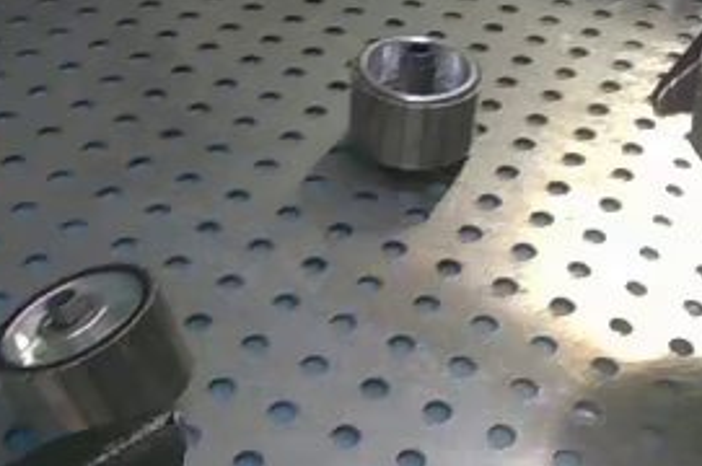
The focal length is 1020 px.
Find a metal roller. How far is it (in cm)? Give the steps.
Pixel: (94, 353)
Edge pixels: (9, 397), (171, 316)
Size in the image = √((171 - 9)² + (397 - 316)²) = 181 px
Physical size ≈ 3.6 cm
Depth = focal length · physical size / size in the image = 1020 · 3.6 / 181 = 20.3 cm
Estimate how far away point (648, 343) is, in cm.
25.2
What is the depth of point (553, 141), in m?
0.308
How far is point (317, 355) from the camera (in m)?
0.244
